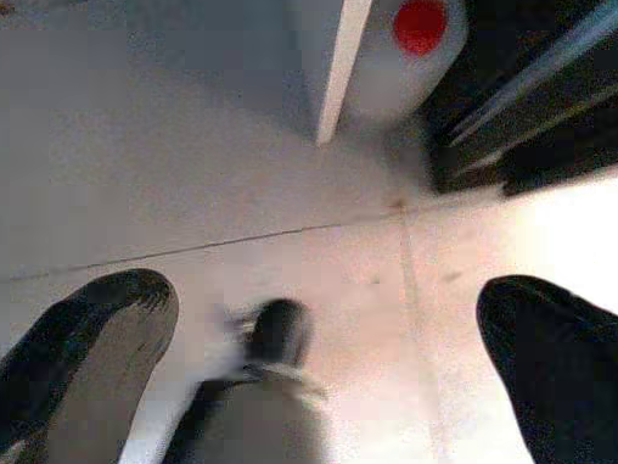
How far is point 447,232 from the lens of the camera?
0.62m

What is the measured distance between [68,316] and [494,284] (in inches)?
3.14

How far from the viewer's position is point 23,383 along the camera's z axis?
5.9 cm

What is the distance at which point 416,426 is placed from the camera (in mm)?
609

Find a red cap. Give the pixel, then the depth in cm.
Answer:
[404,33], 44.8 cm

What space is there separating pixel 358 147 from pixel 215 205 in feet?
0.63

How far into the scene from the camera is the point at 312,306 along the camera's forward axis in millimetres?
618

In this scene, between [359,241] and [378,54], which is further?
[359,241]

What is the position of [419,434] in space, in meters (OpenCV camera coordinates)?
(0.135, 0.249, 0.608)

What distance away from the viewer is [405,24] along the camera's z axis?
0.44 meters

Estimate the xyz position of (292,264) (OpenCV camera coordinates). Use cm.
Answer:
(-2.1, 4.2, 61.8)

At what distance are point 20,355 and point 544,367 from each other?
81mm

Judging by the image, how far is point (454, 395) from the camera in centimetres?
60.9

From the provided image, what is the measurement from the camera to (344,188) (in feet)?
2.04

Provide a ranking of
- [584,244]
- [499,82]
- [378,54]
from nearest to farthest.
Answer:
[499,82] < [378,54] < [584,244]

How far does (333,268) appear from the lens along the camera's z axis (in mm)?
619

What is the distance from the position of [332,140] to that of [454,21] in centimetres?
21.9

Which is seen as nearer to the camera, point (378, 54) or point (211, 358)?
point (378, 54)
